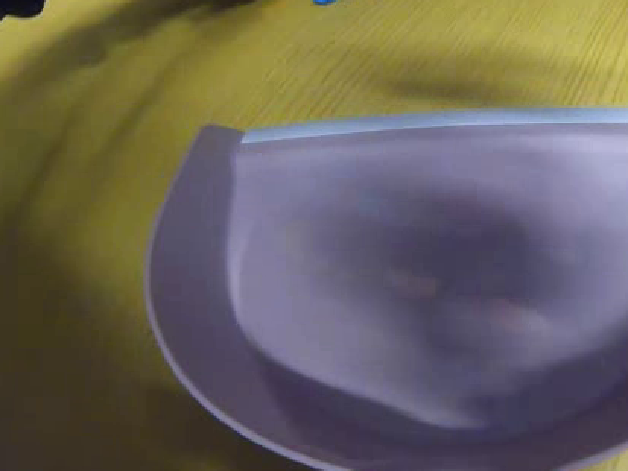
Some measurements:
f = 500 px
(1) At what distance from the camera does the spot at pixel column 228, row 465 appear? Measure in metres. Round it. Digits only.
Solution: 0.17
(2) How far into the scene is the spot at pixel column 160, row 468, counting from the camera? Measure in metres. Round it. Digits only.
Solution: 0.17
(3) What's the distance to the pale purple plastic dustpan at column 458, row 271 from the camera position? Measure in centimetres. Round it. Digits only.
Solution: 15
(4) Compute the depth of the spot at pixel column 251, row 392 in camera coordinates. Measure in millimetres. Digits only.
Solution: 138
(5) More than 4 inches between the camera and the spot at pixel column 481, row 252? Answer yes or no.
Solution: Yes.
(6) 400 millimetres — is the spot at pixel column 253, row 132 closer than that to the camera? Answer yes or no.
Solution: Yes.
